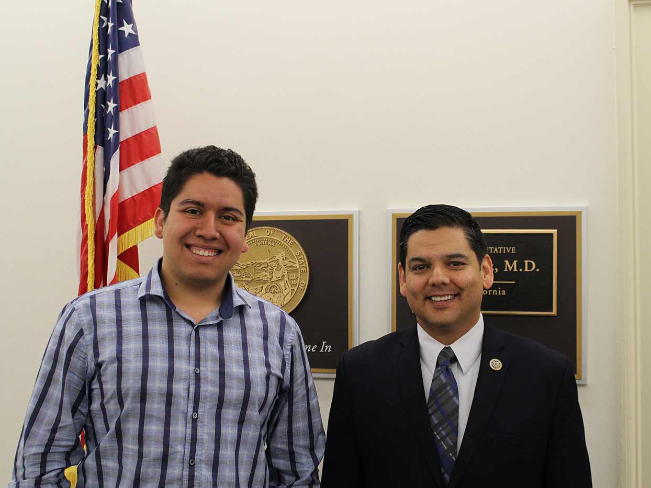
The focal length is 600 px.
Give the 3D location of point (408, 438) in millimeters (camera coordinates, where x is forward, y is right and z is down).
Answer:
(1623, 225, 528)

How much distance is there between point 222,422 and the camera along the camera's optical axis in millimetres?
1578

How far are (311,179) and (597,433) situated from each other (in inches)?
55.3

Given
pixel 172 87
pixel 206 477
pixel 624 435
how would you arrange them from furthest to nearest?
pixel 172 87 > pixel 624 435 > pixel 206 477

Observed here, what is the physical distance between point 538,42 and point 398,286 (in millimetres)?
1047

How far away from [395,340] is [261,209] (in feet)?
2.82

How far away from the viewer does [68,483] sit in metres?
1.61

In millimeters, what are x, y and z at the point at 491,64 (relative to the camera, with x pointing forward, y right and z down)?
(2236, 622, -676)

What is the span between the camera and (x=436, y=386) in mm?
1662

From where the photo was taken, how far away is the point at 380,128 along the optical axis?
91.0 inches

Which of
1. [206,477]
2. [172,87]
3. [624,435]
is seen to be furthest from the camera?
[172,87]

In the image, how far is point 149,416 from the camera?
5.09 feet

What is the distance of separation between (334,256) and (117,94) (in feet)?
3.32

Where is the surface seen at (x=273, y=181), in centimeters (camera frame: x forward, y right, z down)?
(239, -21, -25)

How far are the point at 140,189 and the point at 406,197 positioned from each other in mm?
1002

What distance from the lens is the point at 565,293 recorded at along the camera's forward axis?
2126 millimetres

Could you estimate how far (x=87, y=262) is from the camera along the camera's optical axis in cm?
221

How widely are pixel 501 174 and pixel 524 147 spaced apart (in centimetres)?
13

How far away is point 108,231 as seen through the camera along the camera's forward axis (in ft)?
7.35

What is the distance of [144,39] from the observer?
253 centimetres

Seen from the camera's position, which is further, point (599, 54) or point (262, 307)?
point (599, 54)

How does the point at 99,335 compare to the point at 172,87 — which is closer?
the point at 99,335
